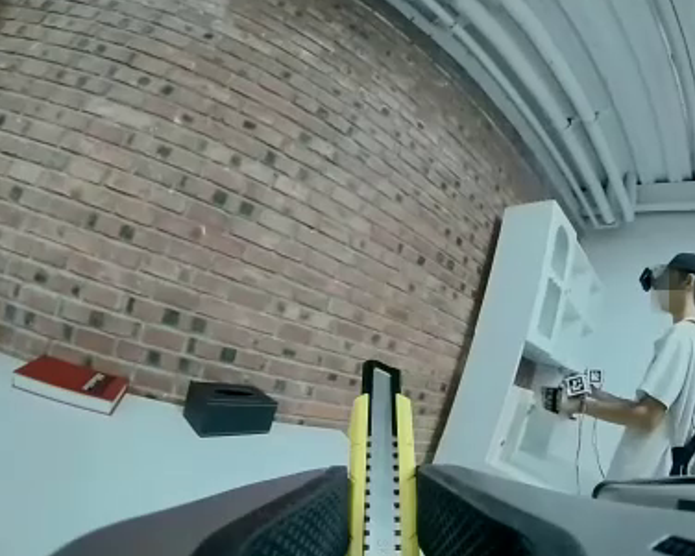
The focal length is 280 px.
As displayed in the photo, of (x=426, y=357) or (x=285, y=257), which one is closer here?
(x=285, y=257)

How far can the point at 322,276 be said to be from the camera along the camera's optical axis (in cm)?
88.6

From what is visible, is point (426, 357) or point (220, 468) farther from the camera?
point (426, 357)

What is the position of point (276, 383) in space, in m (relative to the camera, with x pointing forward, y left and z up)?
(0.798, 0.222, -0.314)

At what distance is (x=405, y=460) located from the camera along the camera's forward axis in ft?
0.330

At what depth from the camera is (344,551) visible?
7.9cm

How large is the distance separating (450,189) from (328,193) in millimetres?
584

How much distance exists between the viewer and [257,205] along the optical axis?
799mm

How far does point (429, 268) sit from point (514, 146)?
107.7 centimetres

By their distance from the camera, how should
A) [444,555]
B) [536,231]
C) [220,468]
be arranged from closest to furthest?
1. [444,555]
2. [220,468]
3. [536,231]

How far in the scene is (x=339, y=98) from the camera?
3.052ft

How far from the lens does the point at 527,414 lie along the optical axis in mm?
908

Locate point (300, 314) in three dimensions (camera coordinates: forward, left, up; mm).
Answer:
(847, 145, -111)

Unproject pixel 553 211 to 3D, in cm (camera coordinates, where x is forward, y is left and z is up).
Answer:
(105.2, -88.9, 32.8)

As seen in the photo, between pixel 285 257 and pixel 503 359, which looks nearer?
pixel 285 257

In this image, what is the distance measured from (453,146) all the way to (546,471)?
4.904 ft

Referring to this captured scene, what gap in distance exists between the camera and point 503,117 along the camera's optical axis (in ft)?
4.710

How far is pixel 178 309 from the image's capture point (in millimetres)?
687

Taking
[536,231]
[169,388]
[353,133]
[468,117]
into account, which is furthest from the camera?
[468,117]

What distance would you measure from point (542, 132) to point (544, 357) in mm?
1301

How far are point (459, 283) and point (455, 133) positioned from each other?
2.308 feet

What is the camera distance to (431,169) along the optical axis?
3.694 ft

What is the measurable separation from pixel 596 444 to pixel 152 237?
1636 millimetres
